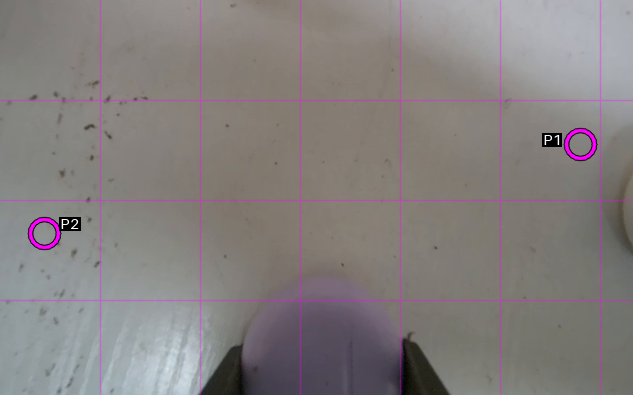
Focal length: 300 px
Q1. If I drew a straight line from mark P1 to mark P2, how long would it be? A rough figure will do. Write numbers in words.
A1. One hundred ninety-five millimetres.

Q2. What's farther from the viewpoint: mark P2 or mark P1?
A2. Mark P1.

